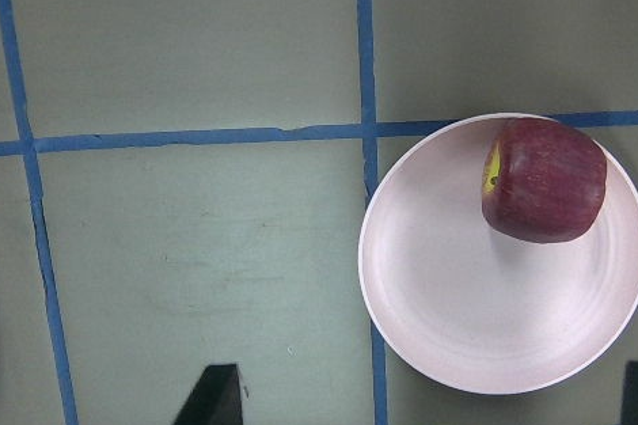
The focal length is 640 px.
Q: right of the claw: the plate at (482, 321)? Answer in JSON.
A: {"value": true}
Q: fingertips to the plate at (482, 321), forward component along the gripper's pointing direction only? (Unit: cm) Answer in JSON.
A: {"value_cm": 29.5}
